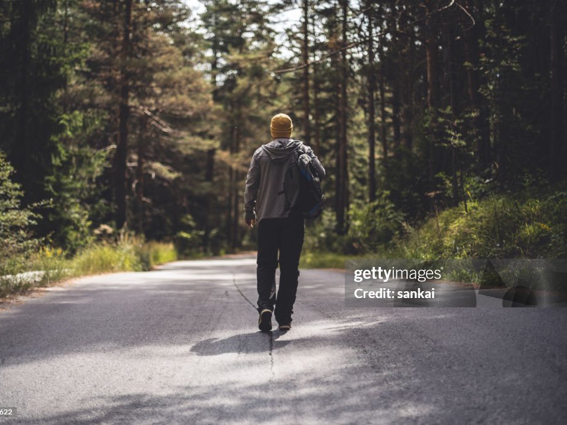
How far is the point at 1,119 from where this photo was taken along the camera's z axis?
61.3 feet

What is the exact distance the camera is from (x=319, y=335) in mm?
5985

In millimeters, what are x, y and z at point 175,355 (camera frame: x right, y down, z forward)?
(-976, 1297, 5405)

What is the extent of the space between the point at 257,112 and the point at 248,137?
211 centimetres

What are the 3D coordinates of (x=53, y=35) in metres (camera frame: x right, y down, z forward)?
(-9.85, -7.58, 25.58)

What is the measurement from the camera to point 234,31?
163ft

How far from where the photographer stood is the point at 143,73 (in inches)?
1010

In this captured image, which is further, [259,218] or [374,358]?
[259,218]

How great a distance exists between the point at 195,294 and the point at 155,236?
106 ft

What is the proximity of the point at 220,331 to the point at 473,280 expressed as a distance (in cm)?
483

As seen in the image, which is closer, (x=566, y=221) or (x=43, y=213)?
(x=566, y=221)

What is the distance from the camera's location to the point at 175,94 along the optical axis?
27.5 m

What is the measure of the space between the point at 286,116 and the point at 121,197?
20440mm

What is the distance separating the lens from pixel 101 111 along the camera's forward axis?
21.9m

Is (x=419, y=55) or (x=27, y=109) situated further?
(x=419, y=55)

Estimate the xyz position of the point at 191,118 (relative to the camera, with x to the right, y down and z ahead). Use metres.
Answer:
(-5.48, -5.59, 35.49)

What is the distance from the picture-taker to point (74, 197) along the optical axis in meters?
21.1

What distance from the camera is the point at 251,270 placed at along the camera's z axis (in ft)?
60.8

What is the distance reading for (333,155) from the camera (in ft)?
126

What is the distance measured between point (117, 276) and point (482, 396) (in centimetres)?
1240

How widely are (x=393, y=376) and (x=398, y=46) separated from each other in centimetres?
2015

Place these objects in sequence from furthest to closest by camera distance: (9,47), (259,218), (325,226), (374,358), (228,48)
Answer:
(228,48)
(325,226)
(9,47)
(259,218)
(374,358)

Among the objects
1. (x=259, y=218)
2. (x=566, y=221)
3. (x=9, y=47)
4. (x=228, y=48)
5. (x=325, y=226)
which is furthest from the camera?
(x=228, y=48)
